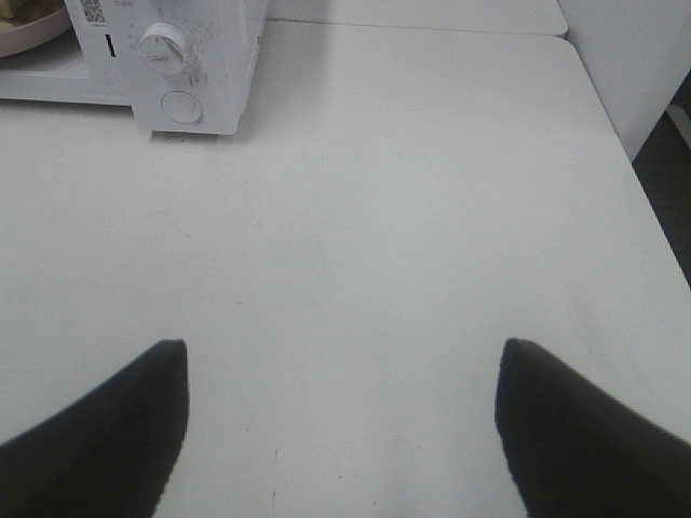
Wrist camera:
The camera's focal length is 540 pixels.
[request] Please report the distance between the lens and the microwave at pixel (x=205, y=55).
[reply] It's 45.1 centimetres away.
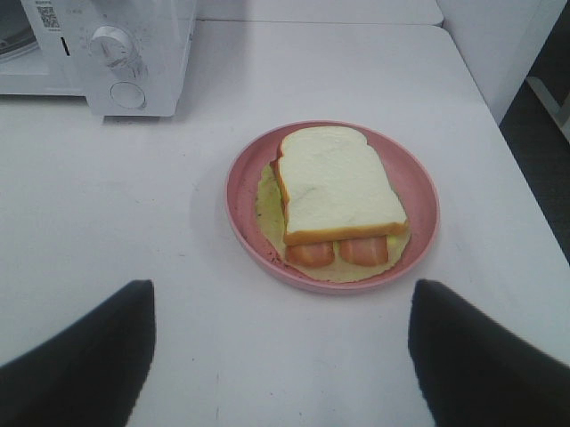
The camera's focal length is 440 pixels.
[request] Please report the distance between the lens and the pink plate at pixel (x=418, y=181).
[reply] It's 45.5 centimetres away.
